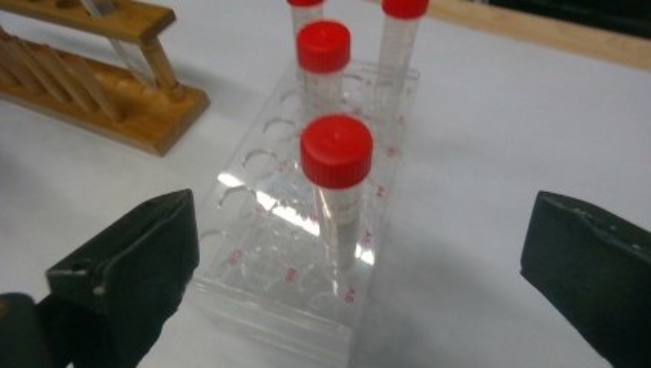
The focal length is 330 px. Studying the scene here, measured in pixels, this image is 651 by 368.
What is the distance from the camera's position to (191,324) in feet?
0.61

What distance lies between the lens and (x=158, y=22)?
0.22m

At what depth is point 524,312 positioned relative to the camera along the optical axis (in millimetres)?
186

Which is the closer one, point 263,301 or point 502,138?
point 263,301

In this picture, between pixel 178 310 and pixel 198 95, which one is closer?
pixel 178 310

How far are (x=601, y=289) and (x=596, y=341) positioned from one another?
12 millimetres

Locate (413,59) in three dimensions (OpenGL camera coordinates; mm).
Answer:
(86, 121, -323)

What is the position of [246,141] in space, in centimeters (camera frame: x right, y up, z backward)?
(-4.0, 2.1, -17.2)

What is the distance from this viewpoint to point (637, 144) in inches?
9.87

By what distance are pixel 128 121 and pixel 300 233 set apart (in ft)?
0.67

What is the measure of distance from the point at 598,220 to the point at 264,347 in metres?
0.16

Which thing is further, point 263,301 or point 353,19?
point 353,19

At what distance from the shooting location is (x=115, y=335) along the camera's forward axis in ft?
0.19

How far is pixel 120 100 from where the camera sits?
0.28 metres

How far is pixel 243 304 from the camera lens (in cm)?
12.3

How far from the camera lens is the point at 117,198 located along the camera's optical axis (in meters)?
0.24

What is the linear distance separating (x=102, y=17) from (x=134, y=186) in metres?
0.12
